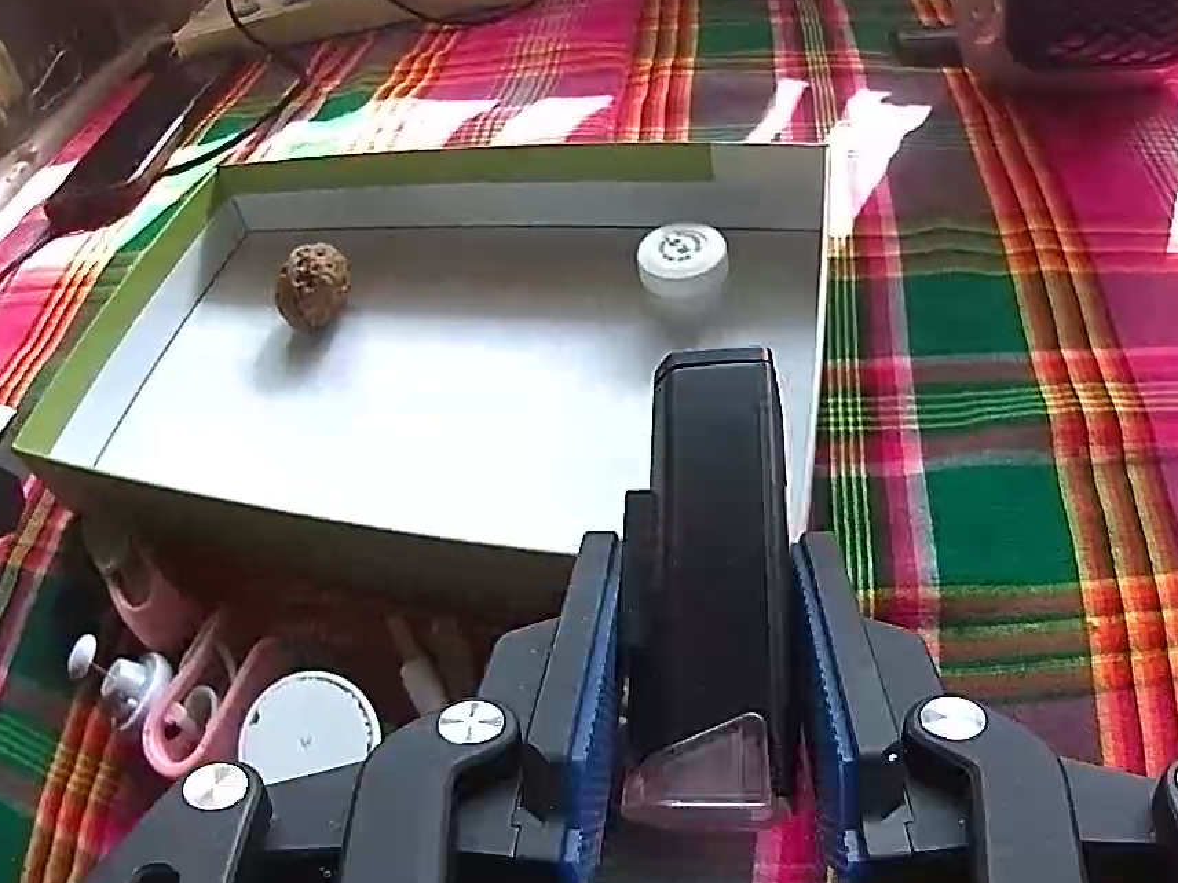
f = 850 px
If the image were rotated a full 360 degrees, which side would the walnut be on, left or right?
left
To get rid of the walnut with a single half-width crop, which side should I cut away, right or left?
left
